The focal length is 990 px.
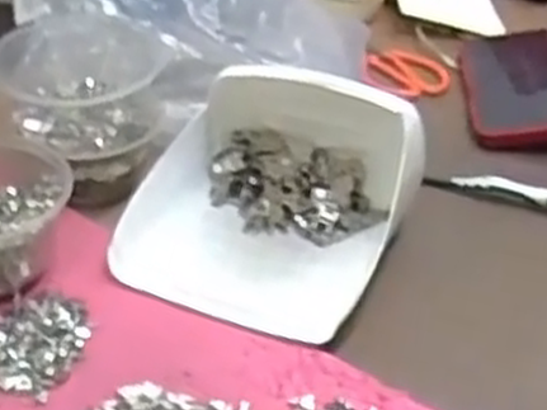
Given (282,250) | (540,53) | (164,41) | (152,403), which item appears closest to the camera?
(152,403)

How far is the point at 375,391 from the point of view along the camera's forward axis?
20.45 inches

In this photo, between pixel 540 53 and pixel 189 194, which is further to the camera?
pixel 540 53

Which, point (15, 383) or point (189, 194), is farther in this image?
point (189, 194)

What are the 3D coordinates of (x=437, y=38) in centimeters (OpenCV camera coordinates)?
(14.4, -14.7, 88.7)

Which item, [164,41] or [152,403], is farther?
[164,41]

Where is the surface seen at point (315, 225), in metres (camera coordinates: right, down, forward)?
(0.026, 0.013, 0.637)

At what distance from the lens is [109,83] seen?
0.720m

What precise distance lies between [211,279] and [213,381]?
8.6cm

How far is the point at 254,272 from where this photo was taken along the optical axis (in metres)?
0.607

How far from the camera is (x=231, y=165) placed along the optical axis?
675 millimetres

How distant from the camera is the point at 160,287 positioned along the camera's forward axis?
0.577 meters

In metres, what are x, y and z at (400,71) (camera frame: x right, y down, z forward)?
(0.105, -0.111, 0.837)

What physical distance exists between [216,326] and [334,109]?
0.566ft

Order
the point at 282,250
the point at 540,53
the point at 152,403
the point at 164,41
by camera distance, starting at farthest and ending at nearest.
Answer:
the point at 540,53 → the point at 164,41 → the point at 282,250 → the point at 152,403

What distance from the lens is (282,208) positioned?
2.113 ft

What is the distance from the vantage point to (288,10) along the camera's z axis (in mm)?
826

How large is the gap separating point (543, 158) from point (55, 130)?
0.350 metres

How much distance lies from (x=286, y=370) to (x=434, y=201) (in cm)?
20.4

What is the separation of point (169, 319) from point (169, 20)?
27.7 cm

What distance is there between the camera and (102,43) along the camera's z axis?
28.33 inches

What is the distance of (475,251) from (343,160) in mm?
102

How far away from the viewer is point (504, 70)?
3.680 feet
